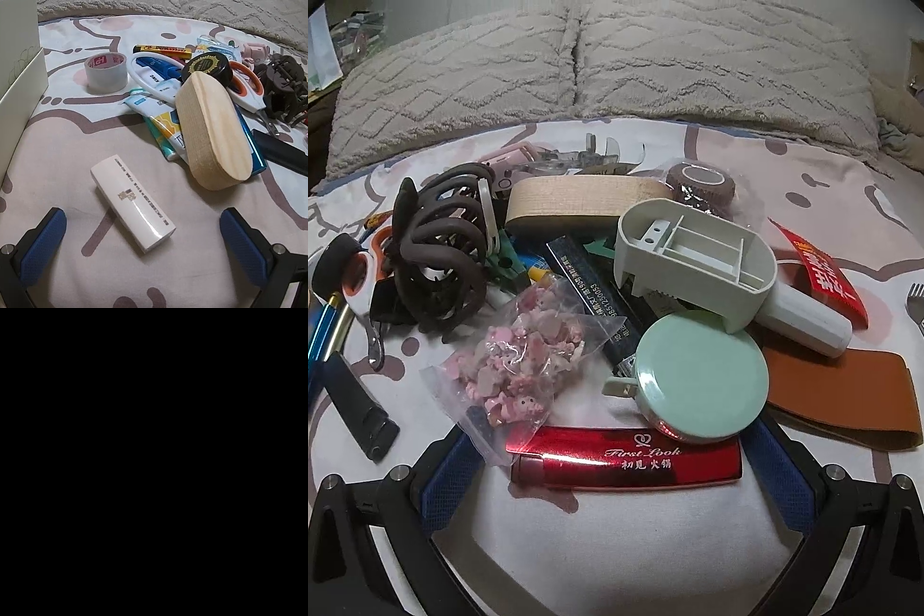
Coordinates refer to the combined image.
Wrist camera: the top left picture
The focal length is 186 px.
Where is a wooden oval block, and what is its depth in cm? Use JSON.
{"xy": [214, 131], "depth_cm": 10.1}
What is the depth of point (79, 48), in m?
0.238
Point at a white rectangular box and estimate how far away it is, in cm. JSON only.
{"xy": [132, 202], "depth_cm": 9.0}
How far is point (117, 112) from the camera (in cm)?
15.6
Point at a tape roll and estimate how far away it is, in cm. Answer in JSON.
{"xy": [106, 72], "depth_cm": 15.7}
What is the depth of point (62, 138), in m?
0.137
